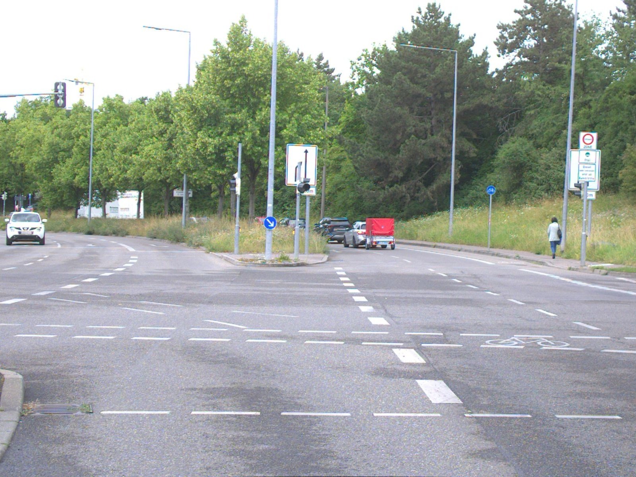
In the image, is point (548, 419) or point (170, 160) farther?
point (170, 160)

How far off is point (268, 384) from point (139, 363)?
6.58ft

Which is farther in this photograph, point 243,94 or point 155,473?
point 243,94

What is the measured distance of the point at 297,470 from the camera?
823cm

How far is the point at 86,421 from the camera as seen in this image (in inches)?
385

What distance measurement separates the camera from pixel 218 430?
9577 mm

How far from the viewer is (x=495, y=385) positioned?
12.3 metres

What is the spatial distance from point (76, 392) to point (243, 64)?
52.3 metres

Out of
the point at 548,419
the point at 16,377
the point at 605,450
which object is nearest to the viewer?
the point at 605,450

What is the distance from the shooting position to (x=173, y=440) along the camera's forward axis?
918 centimetres

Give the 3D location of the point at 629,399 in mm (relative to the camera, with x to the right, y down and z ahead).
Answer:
(2685, 1373, 11706)

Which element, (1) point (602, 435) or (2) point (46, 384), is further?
(2) point (46, 384)

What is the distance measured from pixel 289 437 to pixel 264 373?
3.48 m

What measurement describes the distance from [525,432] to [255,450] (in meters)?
2.02

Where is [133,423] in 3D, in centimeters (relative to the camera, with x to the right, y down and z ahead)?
(-134, 133, 991)

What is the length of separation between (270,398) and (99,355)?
368 cm

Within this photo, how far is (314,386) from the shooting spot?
12.1m

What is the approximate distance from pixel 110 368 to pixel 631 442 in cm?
564

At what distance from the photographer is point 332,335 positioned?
57.4ft

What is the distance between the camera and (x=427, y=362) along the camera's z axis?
14068 millimetres

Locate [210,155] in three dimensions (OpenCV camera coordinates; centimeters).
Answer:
(-486, -371, 6132)

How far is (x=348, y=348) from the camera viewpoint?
51.5 feet

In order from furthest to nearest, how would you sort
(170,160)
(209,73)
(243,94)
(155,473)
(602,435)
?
(170,160)
(209,73)
(243,94)
(602,435)
(155,473)
